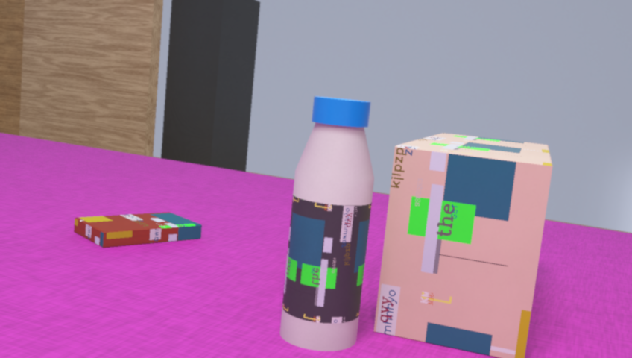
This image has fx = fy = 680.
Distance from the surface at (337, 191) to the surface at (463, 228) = 8 cm
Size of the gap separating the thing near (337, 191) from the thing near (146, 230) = 19 cm
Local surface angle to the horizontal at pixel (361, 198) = 90°
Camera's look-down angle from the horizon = 8°
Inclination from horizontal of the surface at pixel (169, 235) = 90°
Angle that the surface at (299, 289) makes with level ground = 90°
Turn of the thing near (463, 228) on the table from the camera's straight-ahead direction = 17°
